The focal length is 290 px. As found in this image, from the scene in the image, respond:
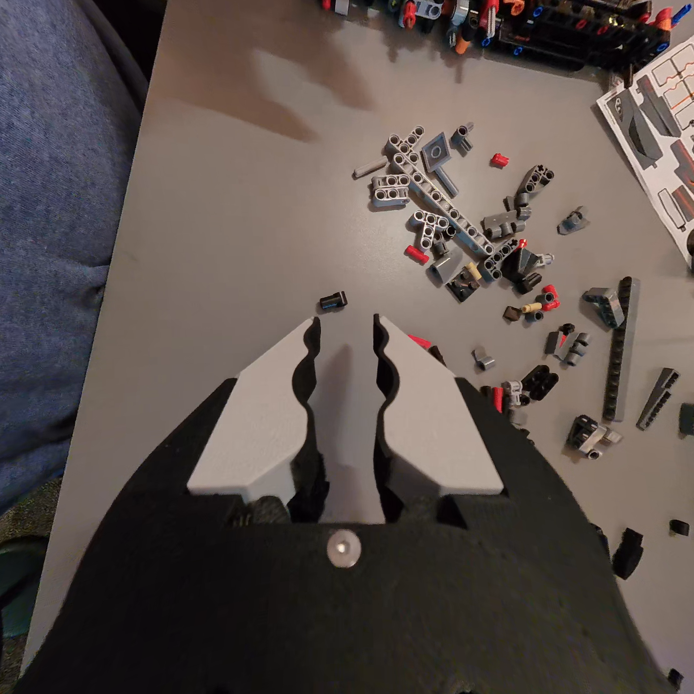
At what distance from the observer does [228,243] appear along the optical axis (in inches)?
6.69

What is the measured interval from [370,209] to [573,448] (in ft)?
0.69

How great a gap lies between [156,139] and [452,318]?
205 mm

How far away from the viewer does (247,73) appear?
0.17m

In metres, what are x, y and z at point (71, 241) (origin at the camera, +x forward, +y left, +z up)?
(0.134, 0.127, 0.048)

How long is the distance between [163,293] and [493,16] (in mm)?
254

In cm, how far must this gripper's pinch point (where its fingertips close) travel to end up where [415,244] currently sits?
7.6

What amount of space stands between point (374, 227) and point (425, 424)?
0.14 m

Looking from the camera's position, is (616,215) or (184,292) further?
(616,215)

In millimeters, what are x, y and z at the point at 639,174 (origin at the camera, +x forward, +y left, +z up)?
(215, -216, 127)

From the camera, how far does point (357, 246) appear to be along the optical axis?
0.18m

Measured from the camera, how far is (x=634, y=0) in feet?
0.61

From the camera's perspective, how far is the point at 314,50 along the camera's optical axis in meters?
0.18

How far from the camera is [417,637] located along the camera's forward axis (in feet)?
0.13

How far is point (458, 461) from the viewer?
0.07 meters

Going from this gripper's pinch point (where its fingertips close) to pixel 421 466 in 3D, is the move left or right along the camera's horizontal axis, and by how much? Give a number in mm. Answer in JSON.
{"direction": "right", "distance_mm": 17}

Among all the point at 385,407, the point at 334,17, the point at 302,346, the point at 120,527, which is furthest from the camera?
the point at 334,17

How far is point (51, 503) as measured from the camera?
31.79 inches

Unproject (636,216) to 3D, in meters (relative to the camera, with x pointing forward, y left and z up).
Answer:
(0.216, -0.215, 0.097)

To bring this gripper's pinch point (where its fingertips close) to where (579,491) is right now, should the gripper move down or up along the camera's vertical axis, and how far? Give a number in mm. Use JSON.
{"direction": "down", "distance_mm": 114}

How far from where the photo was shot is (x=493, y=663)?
0.04 metres

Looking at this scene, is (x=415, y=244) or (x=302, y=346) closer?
(x=302, y=346)

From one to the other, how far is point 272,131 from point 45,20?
9.7 cm

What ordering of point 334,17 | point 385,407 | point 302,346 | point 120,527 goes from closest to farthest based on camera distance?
1. point 120,527
2. point 385,407
3. point 302,346
4. point 334,17

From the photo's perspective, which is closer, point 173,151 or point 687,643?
point 173,151

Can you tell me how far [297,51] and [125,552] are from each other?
0.831ft

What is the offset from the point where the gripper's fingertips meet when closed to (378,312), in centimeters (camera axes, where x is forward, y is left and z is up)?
(3.1, -1.9, 0.7)
